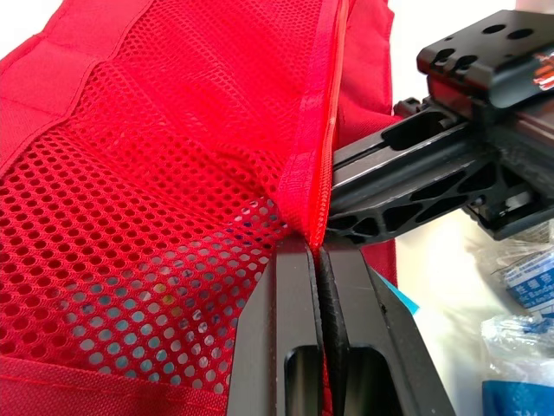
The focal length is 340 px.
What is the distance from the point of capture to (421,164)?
0.104m

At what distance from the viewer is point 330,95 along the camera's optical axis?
0.401 ft

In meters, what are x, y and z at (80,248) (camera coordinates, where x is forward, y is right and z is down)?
(0.100, -0.058, 0.012)

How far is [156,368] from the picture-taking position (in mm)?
88

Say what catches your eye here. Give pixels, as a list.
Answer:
- mesh pocket (156, 217)

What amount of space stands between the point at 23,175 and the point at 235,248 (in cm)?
7.7

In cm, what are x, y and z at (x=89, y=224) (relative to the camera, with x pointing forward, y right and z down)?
(10.6, -5.9, 0.5)

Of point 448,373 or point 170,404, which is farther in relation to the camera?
point 448,373

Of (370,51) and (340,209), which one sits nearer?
(340,209)

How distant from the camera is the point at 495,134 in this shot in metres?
0.096

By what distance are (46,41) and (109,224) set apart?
122mm

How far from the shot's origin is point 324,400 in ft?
0.215

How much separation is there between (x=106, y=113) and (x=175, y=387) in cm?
11.1

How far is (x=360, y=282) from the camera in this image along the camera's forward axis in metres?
0.068

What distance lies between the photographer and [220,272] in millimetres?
101

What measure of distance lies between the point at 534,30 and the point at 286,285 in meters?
0.101

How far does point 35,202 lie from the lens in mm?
109

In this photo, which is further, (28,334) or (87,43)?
(87,43)
